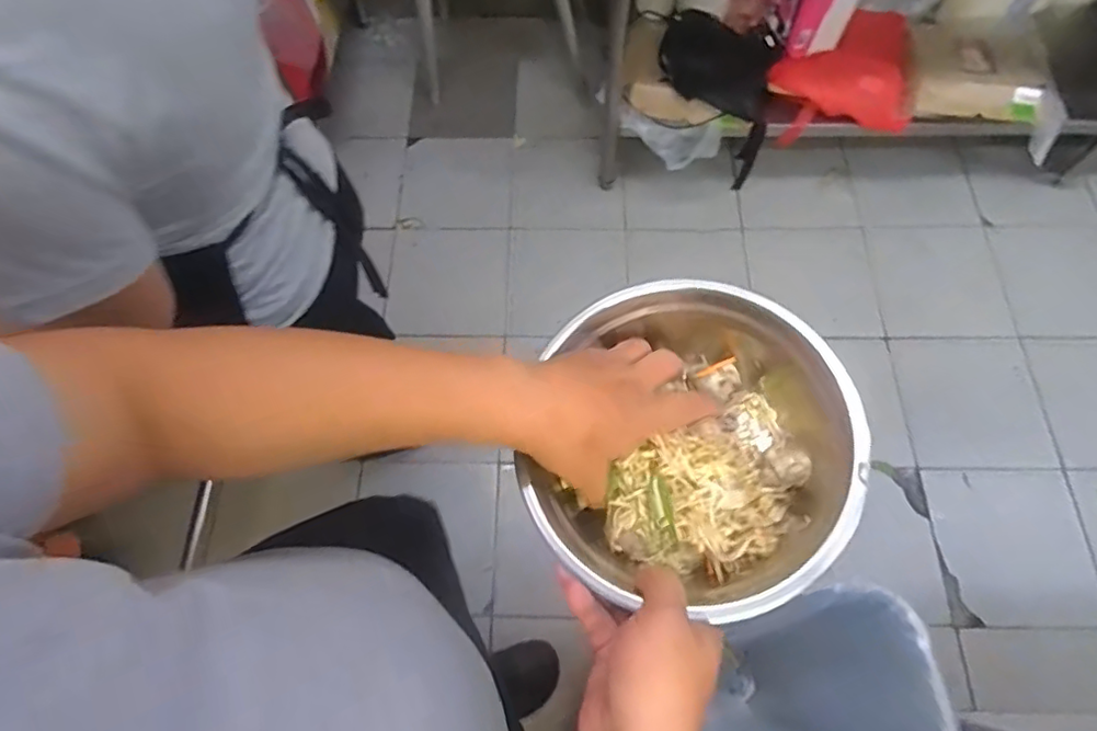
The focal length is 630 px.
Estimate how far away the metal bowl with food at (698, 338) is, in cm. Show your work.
Opposite edges: (514, 460), (870, 460)
Actual span ≈ 25.7 cm
Span in pixels = 870 − 514 = 356 px
Depth = focal length × actual span / span in pixels = 630 × 25.7 / 356 = 45.5 cm
